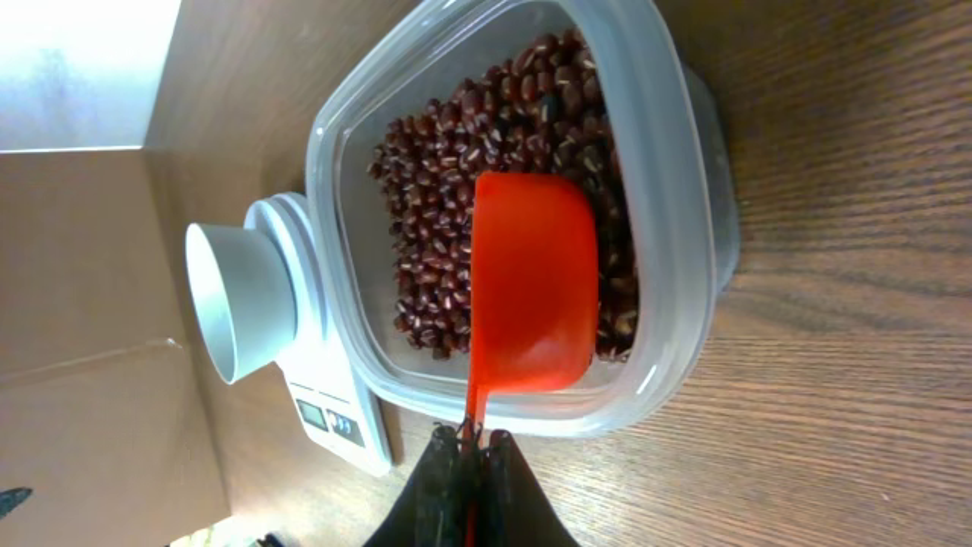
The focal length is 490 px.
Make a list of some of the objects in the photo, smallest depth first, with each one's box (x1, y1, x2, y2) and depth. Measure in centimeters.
1. clear plastic container: [307, 0, 740, 436]; 8.9 cm
2. dark red bean: [583, 76, 603, 105]; 12.3 cm
3. dark red bean: [573, 49, 595, 70]; 12.4 cm
4. dark red bean: [562, 82, 583, 119]; 12.8 cm
5. dark red bean: [554, 65, 580, 87]; 12.9 cm
6. dark red bean: [533, 33, 559, 58]; 13.1 cm
7. dark red bean: [521, 74, 538, 102]; 13.9 cm
8. dark red bean: [501, 74, 521, 102]; 14.4 cm
9. dark red bean: [483, 90, 500, 115]; 15.2 cm
10. dark red bean: [462, 90, 483, 115]; 15.6 cm
11. dark red bean: [439, 103, 460, 131]; 16.6 cm
12. white cup: [185, 223, 296, 384]; 32.2 cm
13. white digital scale: [185, 193, 390, 476]; 33.0 cm
14. cardboard box: [0, 150, 229, 545]; 95.1 cm

